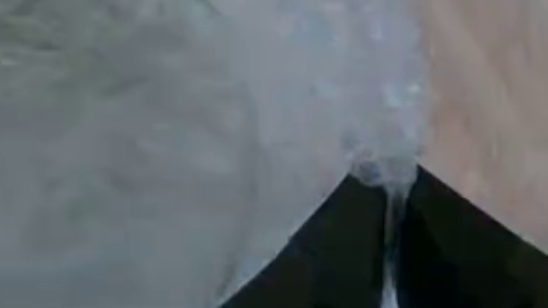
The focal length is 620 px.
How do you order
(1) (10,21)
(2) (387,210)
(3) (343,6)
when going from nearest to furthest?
(2) (387,210) → (1) (10,21) → (3) (343,6)

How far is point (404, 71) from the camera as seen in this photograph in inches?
9.09

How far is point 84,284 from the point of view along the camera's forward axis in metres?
0.187

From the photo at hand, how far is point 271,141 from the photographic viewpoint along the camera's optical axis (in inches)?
8.23

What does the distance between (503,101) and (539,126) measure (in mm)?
23

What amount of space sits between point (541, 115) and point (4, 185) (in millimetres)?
208

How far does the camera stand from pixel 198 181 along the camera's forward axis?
19.9 cm

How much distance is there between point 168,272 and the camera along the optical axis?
19.6cm

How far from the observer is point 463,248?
0.235 ft

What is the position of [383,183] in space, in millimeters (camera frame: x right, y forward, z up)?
(17, 93, -4)

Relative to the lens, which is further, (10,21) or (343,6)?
(343,6)

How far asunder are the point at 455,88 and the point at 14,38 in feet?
0.521

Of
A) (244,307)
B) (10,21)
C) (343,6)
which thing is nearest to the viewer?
(244,307)

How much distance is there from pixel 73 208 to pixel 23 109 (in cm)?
3.1

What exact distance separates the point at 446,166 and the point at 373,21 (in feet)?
0.213

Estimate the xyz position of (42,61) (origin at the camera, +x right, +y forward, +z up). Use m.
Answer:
(-0.065, 0.180, 0.027)

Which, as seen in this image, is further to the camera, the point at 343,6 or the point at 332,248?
the point at 343,6

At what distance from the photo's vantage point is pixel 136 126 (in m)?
0.191

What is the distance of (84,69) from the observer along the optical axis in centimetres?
18.5

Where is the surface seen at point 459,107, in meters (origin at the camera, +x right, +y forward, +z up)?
(0.075, 0.242, 0.019)

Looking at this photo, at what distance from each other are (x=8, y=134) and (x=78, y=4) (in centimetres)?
4.2

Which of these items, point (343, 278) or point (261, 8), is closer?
point (343, 278)

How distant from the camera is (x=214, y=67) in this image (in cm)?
20.1
